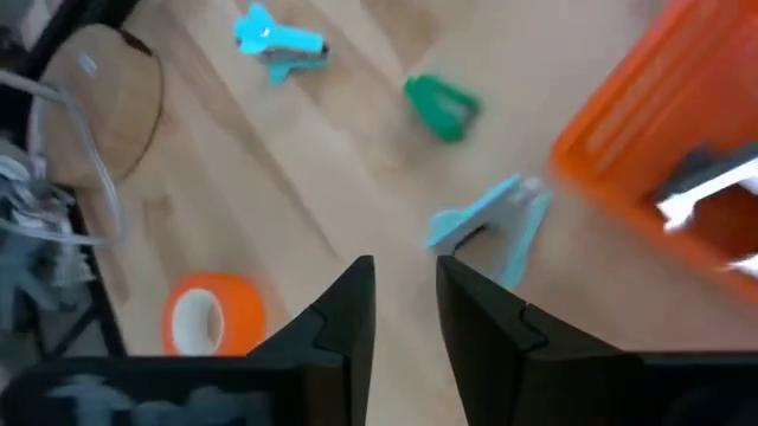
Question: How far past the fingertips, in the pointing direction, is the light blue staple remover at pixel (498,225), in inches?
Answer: I'd say 2.7 in.

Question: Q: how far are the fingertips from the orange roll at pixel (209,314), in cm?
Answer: That's about 18.2 cm.

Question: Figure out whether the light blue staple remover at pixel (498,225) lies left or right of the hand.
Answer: Right, as far as I can tell.

